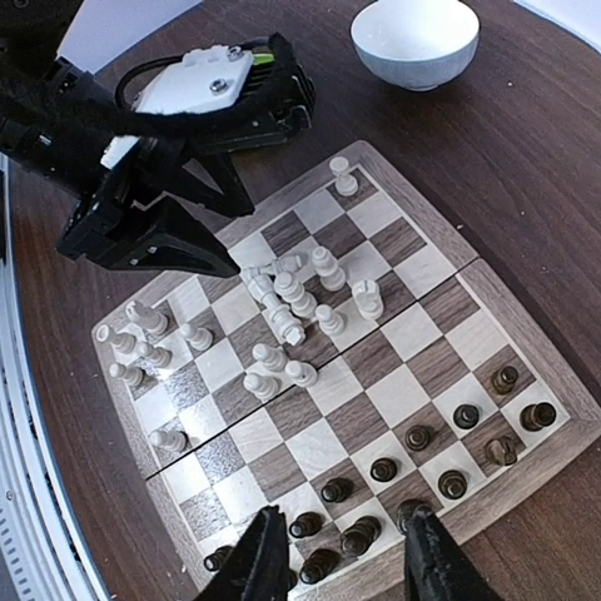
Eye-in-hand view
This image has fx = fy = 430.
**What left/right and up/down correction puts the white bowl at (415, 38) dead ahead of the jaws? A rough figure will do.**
0.08 m right, then 0.18 m up

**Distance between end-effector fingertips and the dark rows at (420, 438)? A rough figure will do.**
0.16 m

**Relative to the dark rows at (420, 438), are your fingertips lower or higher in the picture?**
lower

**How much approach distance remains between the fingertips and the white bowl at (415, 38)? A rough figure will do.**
0.39 m

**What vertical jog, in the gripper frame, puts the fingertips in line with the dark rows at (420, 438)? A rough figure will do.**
0.08 m down

